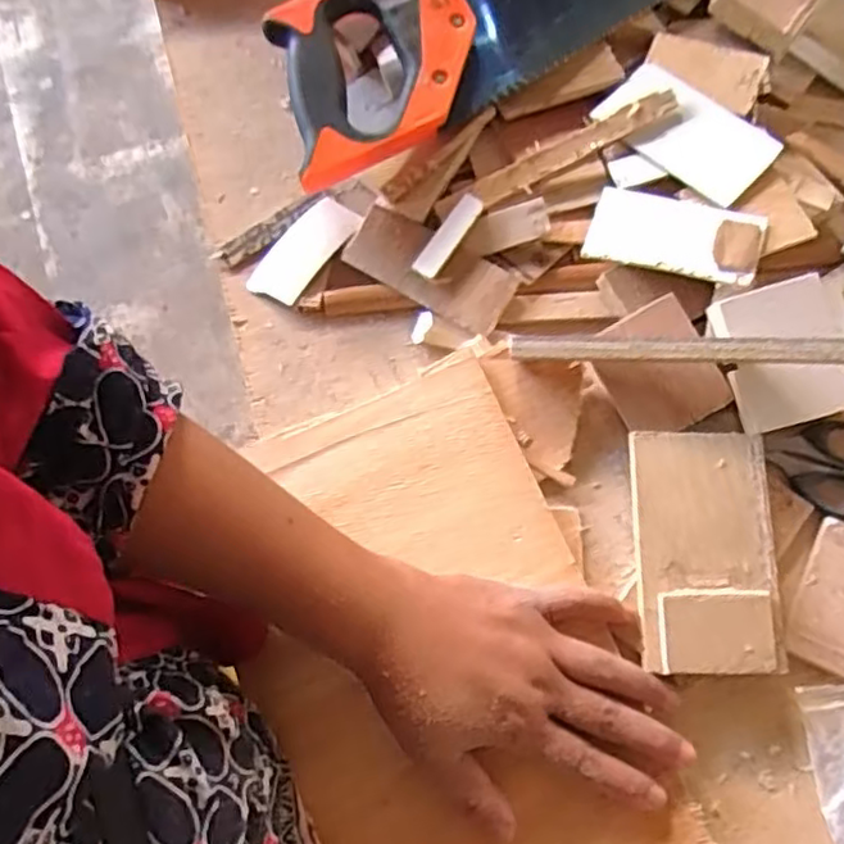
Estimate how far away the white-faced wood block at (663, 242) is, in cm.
44.9
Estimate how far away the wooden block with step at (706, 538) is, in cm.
41.0
